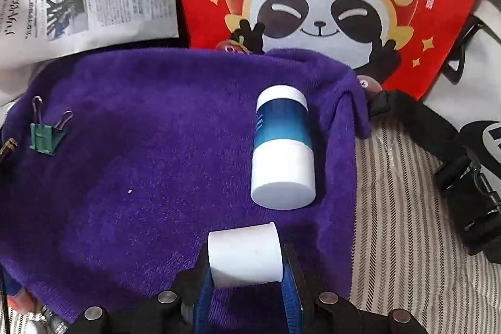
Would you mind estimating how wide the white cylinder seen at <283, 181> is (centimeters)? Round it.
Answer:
3 cm.
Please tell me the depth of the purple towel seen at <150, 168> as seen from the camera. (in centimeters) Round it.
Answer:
16 cm.
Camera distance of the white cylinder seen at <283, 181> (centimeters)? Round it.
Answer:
12 cm.
